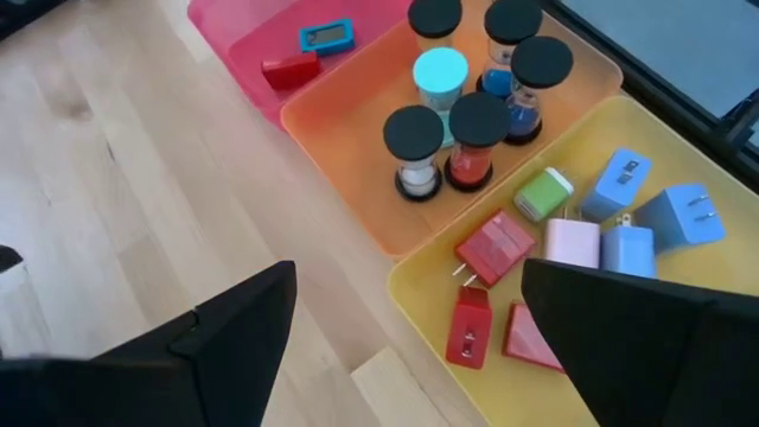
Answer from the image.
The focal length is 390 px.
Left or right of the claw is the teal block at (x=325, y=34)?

Left.

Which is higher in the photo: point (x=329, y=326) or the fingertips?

The fingertips.

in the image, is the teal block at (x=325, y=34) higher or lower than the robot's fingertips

Higher.

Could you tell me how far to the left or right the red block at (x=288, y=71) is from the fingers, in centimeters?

10.9 cm to the left.

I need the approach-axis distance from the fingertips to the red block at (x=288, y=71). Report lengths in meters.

0.353 m.

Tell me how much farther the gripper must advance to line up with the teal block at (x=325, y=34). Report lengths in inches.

15.6 in.

